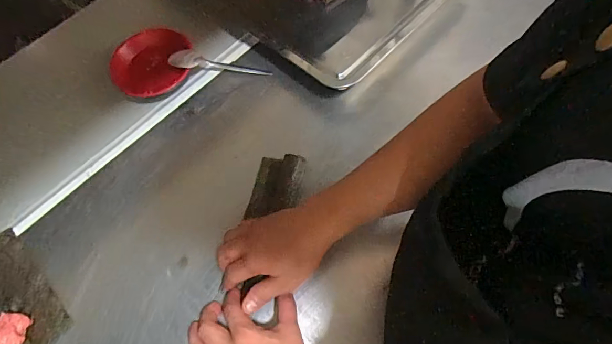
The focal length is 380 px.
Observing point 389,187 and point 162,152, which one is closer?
point 389,187

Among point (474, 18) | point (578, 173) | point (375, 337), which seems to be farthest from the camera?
point (474, 18)

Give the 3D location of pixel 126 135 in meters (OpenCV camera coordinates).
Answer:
(-0.295, -0.061, 0.632)

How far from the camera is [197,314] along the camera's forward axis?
49.7cm

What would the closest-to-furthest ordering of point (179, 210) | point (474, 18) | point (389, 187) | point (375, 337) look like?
point (389, 187)
point (375, 337)
point (179, 210)
point (474, 18)

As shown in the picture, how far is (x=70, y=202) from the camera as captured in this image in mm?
572

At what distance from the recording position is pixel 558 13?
0.280 meters

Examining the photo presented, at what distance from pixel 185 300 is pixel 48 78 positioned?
0.476 metres

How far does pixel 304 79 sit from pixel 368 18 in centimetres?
20.6

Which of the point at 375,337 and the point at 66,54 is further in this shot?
the point at 66,54

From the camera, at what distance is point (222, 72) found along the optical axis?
0.650m

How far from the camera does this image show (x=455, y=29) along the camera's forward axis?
68.0 centimetres

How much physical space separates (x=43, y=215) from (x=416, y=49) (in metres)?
0.652

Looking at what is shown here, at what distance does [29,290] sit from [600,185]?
2.077ft

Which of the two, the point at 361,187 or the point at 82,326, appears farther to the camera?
the point at 82,326

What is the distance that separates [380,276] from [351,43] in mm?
406

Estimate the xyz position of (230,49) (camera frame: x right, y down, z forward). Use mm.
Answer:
(-135, -218, 681)

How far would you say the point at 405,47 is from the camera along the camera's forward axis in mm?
670

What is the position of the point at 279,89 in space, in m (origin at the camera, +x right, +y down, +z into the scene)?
(-0.044, -0.138, 0.640)

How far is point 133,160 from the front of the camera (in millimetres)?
600

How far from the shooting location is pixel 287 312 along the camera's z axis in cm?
45.9

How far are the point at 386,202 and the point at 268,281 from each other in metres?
0.162

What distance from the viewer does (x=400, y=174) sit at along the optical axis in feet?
1.320
